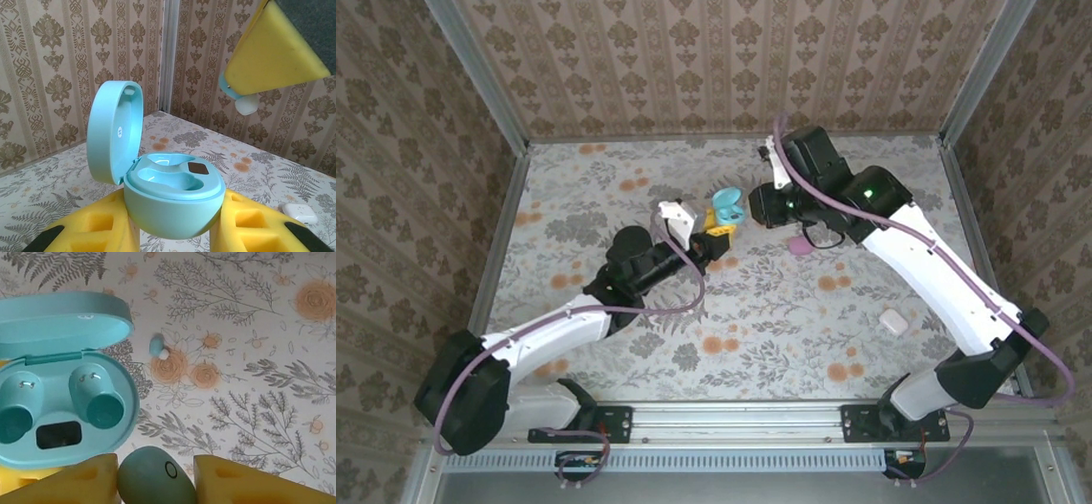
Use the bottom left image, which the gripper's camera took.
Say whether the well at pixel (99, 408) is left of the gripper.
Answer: yes
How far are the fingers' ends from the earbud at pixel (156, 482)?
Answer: 1.0 centimetres
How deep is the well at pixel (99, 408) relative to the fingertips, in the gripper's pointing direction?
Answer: 4.5 centimetres
